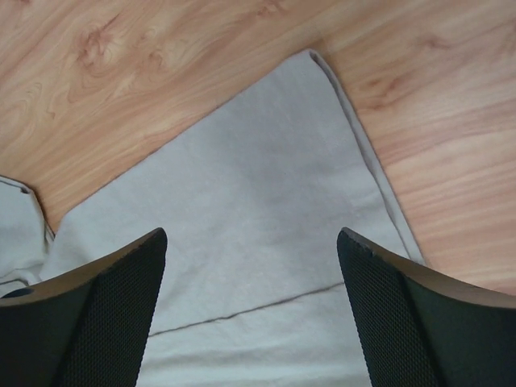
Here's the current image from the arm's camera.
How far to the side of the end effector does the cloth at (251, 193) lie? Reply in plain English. Maybe 0.001 m to the left.
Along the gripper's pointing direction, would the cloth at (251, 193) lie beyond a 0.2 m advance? Nope
